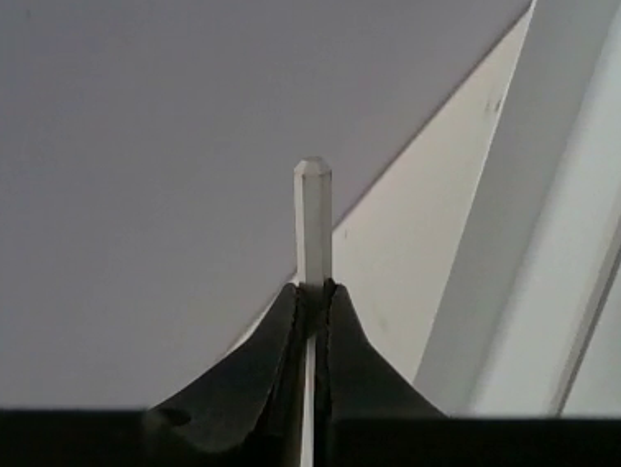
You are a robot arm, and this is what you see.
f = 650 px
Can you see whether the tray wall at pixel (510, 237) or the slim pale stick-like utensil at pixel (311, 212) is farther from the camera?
The tray wall

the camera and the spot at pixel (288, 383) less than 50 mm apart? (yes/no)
No

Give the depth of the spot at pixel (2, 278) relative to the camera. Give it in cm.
34.6 cm

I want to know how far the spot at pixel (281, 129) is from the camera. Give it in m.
0.282 m

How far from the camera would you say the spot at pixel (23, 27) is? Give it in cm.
20.5 cm

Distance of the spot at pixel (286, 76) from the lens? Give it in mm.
253 mm

